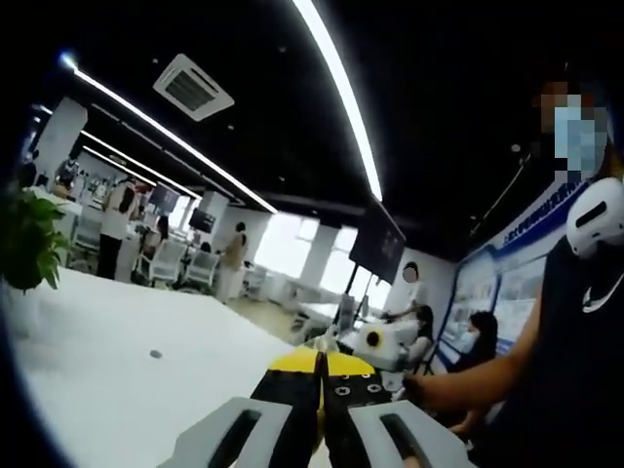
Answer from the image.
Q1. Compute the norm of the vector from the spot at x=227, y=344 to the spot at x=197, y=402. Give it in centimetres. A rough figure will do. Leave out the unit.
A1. 39

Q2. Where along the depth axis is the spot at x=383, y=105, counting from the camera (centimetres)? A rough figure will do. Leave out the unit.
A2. 154

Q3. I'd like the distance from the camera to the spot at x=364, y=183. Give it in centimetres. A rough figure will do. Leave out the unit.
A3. 334

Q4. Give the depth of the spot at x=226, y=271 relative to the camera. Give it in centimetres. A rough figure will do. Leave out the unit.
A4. 333

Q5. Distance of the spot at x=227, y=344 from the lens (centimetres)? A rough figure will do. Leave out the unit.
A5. 70

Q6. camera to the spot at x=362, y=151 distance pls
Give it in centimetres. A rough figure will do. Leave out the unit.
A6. 193

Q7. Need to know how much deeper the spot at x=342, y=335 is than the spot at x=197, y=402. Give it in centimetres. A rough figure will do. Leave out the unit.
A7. 77

